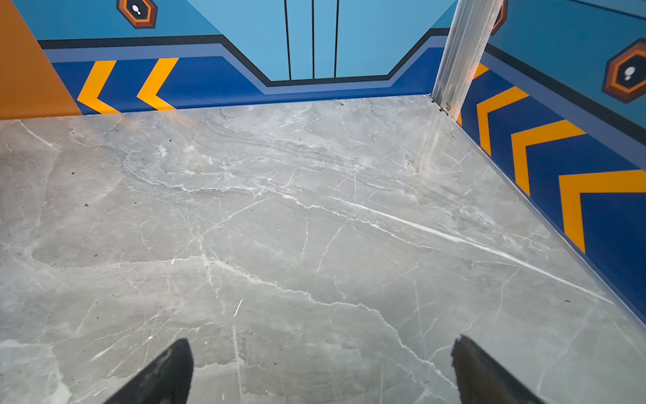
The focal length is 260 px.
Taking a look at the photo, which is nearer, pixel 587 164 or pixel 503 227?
pixel 503 227

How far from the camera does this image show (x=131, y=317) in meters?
0.184

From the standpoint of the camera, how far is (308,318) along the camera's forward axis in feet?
0.609

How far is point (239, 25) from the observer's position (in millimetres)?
362

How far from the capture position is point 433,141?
0.336 metres

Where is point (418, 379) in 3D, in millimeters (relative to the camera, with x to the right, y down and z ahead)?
(59, 102, 162)

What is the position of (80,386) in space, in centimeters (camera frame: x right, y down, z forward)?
(-14.4, 10.3, 15.7)

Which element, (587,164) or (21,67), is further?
(21,67)

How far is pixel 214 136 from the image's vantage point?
33.6 centimetres

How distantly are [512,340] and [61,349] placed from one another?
296 millimetres

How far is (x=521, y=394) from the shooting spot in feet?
0.216

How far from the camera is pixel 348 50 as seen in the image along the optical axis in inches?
15.91

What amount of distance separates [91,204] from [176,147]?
0.102 meters

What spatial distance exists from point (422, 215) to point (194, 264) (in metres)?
0.206

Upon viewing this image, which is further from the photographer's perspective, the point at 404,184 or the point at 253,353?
the point at 404,184

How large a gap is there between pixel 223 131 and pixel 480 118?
1.259 feet

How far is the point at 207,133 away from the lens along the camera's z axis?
339 mm

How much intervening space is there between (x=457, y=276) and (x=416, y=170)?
125mm

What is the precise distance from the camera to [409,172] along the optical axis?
294 millimetres

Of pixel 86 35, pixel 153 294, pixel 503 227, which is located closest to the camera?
pixel 153 294

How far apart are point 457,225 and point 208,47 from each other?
0.388 metres

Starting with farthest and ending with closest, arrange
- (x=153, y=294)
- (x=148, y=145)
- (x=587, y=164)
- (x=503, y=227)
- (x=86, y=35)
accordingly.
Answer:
(x=86, y=35) → (x=148, y=145) → (x=587, y=164) → (x=503, y=227) → (x=153, y=294)

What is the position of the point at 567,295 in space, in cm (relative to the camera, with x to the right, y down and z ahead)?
(18.6, 6.7, 20.0)
